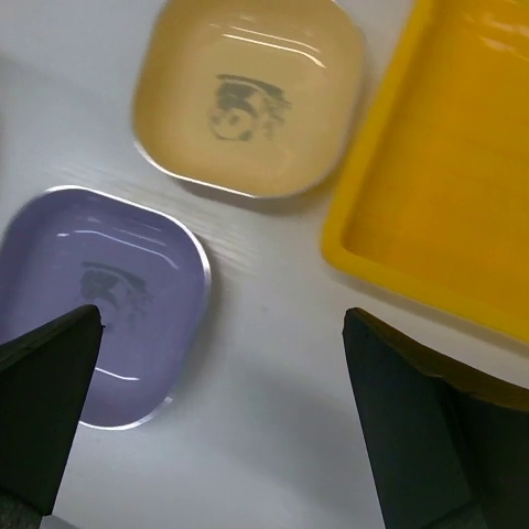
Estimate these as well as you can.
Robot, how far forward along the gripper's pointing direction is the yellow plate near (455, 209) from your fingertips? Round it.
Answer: Approx. 14 centimetres.
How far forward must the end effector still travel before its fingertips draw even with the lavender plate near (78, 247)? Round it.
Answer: Still 13 centimetres.
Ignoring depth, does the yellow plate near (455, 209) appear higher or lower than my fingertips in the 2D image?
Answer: The yellow plate near (455, 209) is higher in the 2D image.
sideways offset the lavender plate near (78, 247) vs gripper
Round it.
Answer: It comes to 11 centimetres left.
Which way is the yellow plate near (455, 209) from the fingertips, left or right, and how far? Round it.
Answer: I'd say 15 centimetres right.
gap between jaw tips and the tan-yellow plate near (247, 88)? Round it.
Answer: 22 centimetres.
